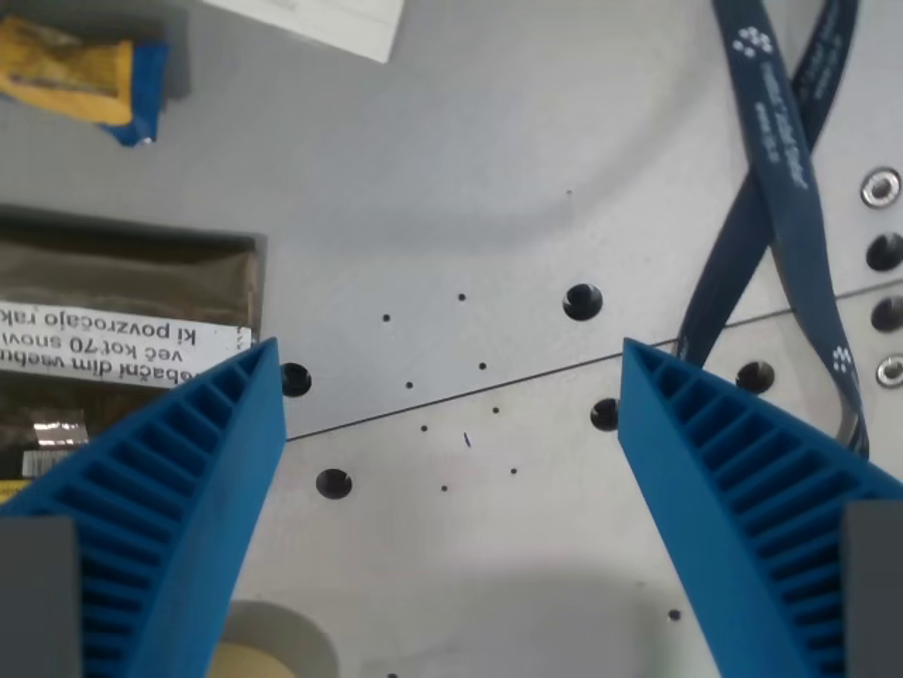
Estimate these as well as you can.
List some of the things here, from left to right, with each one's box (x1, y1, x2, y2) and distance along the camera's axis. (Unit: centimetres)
1. yellow blue candy wrapper: [0, 16, 168, 147], 31.7 cm
2. dark blue lanyard: [677, 0, 868, 456], 36.1 cm

